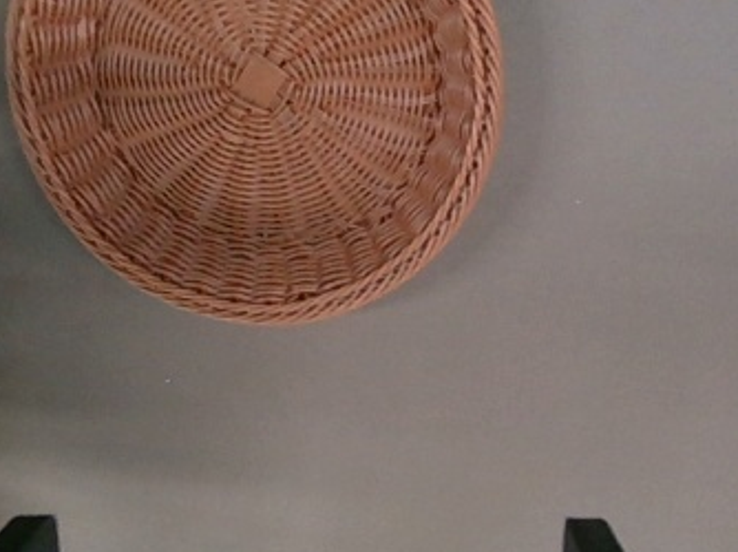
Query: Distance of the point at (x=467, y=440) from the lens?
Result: 62.6 cm
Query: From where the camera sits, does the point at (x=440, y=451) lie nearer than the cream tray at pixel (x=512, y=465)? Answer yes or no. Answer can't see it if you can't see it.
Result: can't see it
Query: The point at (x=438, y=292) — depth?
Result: 58.6 cm
